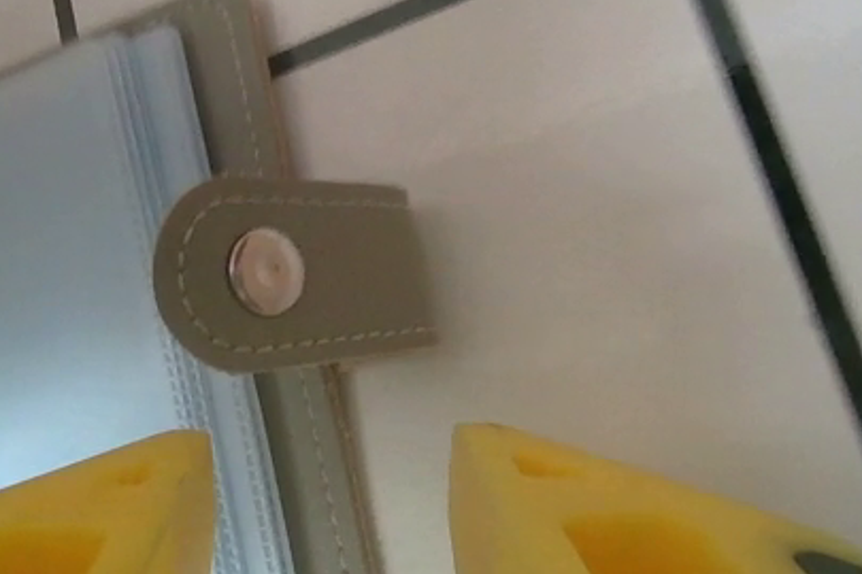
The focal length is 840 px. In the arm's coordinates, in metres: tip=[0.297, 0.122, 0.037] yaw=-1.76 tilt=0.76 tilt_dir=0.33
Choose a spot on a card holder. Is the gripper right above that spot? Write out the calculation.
Card holder: pixel (316, 496)
Where the gripper would land: (415, 437)
Offset right in the picture ≈ -0.014 m
Offset up in the picture ≈ -0.009 m
Picture right, in the arm's axes = (cos(yaw), sin(yaw)) = (cos(-1.76), sin(-1.76)) = (-0.188, -0.982)
Picture up, in the arm's axes = (-sin(yaw), cos(yaw)) = (0.982, -0.188)
Move = offset right × picture right + offset up × picture up = -0.014 × (-0.188, -0.982) + (-0.009) × (0.982, -0.188) = (-0.006, 0.015) m
New position = tip + move = (0.297, 0.122) + (-0.006, 0.015) = (0.291, 0.137) m
Distance to move = √((-0.006)² + 0.015²) = 0.016 m
Lined up (within 0.02 m)? 0.016 < 0.02, so yes
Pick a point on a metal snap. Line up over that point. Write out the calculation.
Metal snap: pixel (264, 268)
Where the gripper would land: (415, 437)
Offset right in the picture ≈ -0.005 m
Offset up in the picture ≈ 0.022 m
Picture right, in the arm's axes = (cos(yaw), sin(yaw)) = (cos(-1.76), sin(-1.76)) = (-0.188, -0.982)
Picture up, in the arm's axes = (-sin(yaw), cos(yaw)) = (0.982, -0.188)
Move = offset right × picture right + offset up × picture up = -0.005 × (-0.188, -0.982) + 0.022 × (0.982, -0.188) = (0.023, 0.001) m
New position = tip + move = (0.297, 0.122) + (0.023, 0.001) = (0.320, 0.123) m
Distance to move = √(0.023² + 0.001²) = 0.023 m
Lined up before the move (within 0.02 m)? 0.023 ≥ 0.02, so no
